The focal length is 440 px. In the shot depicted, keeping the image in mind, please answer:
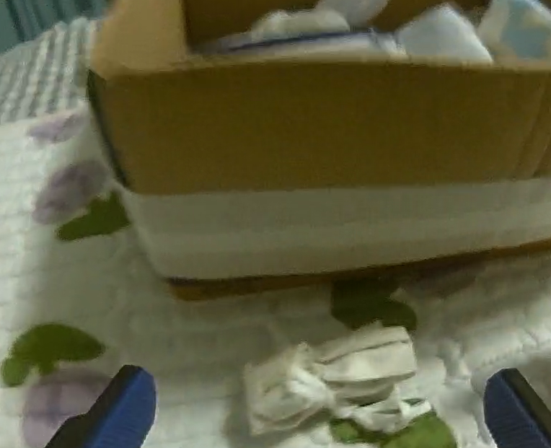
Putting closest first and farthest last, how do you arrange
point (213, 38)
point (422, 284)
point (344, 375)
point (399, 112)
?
point (399, 112) < point (344, 375) < point (422, 284) < point (213, 38)

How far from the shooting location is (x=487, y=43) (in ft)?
0.665

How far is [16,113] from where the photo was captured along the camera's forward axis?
1.004 ft

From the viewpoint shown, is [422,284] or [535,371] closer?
[535,371]

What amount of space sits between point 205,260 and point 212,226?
0.020 m

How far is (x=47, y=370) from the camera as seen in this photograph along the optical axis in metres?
0.164

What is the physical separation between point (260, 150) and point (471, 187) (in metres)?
0.070

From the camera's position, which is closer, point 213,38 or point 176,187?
point 176,187

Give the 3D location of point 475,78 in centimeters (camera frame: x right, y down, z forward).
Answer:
(5.0, -3.8, 10.2)

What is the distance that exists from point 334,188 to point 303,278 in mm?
57

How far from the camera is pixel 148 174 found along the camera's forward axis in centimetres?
12.1

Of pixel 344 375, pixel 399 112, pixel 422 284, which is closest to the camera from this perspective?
pixel 399 112

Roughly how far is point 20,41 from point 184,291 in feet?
7.040

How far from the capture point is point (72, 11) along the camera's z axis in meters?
1.787

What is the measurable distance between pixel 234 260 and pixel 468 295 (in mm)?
100

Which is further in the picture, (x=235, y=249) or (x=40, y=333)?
(x=40, y=333)

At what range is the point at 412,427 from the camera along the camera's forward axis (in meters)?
0.137

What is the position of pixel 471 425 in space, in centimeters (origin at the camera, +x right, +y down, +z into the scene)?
(6.8, 7.0, 13.3)

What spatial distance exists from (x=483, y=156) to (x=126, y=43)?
0.383 ft

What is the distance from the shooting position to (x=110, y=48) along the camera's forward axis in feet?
0.370

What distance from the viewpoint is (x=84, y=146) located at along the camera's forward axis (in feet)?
0.823

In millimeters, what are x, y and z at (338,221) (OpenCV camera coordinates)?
(20, -1, 141)

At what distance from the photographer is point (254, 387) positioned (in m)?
0.138
